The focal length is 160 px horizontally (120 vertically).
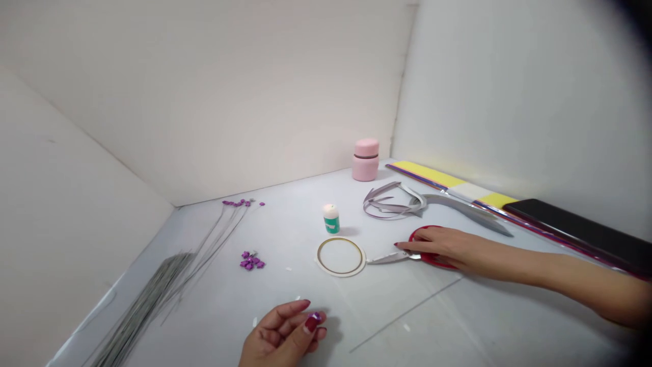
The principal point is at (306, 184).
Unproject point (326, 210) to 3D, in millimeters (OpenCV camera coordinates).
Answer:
(35, 62, 281)

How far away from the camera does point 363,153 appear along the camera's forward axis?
0.465 m

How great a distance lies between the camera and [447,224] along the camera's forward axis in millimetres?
333

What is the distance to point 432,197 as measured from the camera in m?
0.406

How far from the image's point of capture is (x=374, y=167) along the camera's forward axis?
49.2cm

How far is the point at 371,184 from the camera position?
0.493 m

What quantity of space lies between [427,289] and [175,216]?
1.953 ft

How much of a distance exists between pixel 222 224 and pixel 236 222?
0.035 meters

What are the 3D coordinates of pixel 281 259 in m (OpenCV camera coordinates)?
(-0.047, 0.191, 0.301)

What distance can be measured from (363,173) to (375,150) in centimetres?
9.7

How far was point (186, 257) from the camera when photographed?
0.328m

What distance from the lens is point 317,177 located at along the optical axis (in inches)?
23.02

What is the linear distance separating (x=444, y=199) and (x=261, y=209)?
47.6cm

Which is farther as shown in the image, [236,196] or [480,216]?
[236,196]

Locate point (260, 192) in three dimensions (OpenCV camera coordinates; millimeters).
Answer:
(-152, 40, 518)

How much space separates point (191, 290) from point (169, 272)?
7.3 cm

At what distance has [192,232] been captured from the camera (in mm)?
391

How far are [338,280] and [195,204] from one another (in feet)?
1.564

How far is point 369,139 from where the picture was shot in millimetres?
454

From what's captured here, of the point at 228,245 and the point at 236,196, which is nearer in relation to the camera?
the point at 228,245
